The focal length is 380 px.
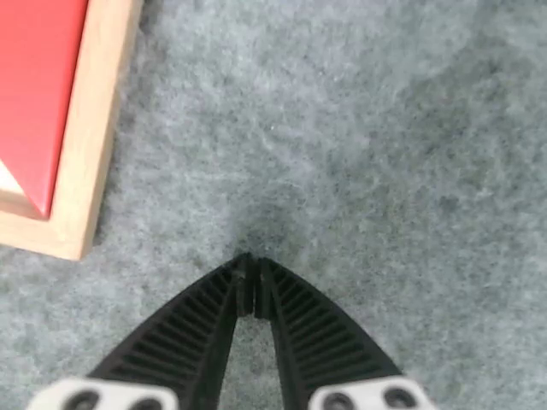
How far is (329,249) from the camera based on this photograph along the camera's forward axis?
4.62 inches

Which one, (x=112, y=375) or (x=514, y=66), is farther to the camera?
(x=514, y=66)

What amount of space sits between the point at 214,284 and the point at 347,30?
0.254 ft

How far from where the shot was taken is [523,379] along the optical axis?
0.433 feet

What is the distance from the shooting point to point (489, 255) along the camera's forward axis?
0.120 metres

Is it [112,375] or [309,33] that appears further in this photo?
[309,33]

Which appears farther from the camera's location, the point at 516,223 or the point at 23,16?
the point at 516,223

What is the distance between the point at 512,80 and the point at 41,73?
0.124 meters

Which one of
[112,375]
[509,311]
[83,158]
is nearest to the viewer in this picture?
[112,375]

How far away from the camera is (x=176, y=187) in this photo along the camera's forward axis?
11.1 centimetres

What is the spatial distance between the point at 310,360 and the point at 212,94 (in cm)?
7.2

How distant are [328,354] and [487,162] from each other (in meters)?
0.073

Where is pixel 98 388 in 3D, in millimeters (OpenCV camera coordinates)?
(-34, 34, 71)

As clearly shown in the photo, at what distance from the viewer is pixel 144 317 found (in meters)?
0.119

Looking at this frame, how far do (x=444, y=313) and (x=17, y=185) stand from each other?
0.133m

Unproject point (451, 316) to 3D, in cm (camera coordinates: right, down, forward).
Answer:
(5.5, 3.6, 12.5)

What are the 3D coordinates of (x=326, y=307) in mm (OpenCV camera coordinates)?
(11, 26, 98)

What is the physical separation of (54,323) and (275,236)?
0.240 ft

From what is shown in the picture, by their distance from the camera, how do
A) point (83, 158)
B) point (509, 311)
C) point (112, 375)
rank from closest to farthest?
1. point (112, 375)
2. point (83, 158)
3. point (509, 311)

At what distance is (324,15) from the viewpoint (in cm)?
10.2

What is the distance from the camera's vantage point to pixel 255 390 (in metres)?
0.126

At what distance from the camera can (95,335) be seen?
12.0cm

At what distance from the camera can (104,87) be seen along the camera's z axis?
0.096 m
